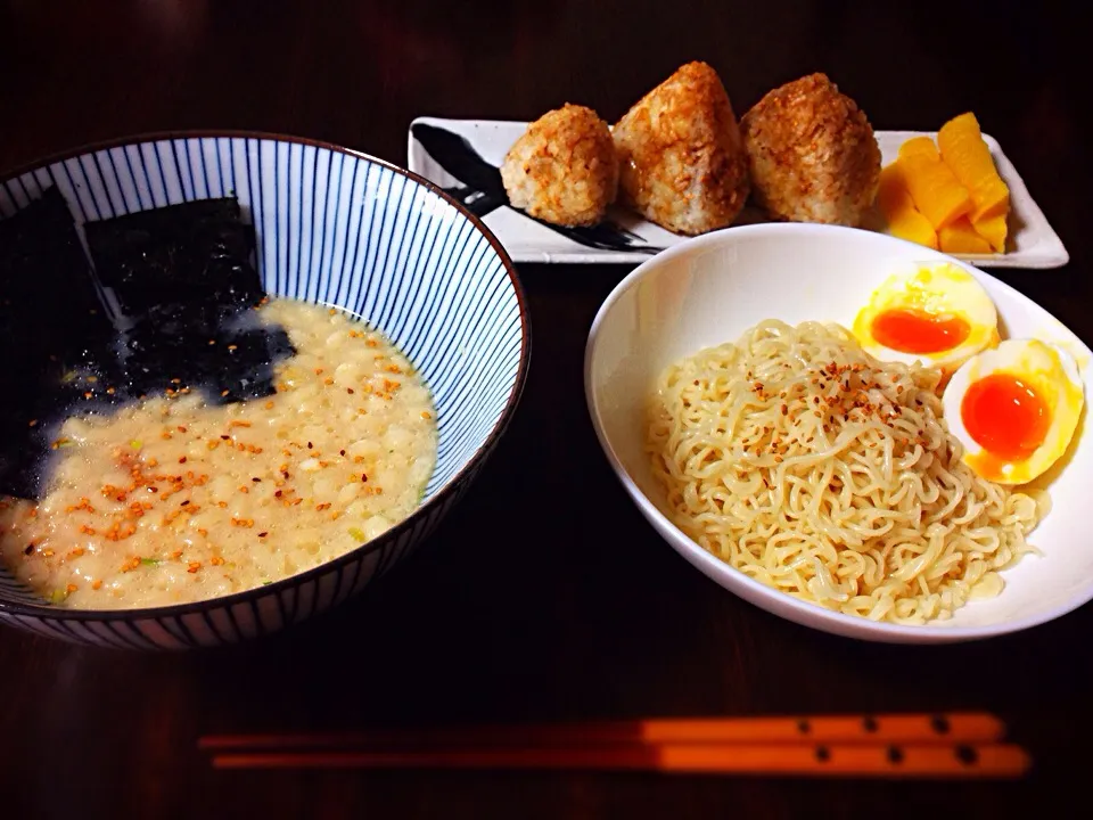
Operator: What's the camera depth reading for the grilled rice ball at (683, 154)? In cm, please.
Robot: 50.1 cm
Operator: Is the distance from the camera to the ramen noodle at (831, 477) greater than the distance to the orange chopstick at (663, 761)?
Robot: Yes
Operator: Could you tell me how far apart the soft boiled egg half at (1015, 409) and the chopstick pair at (665, 747) really are? In cm, please.
Robot: 17.6 cm
Operator: Which of the soft boiled egg half at (1015, 409) and the chopstick pair at (665, 747) is at the greater distance from the camera?
Robot: The soft boiled egg half
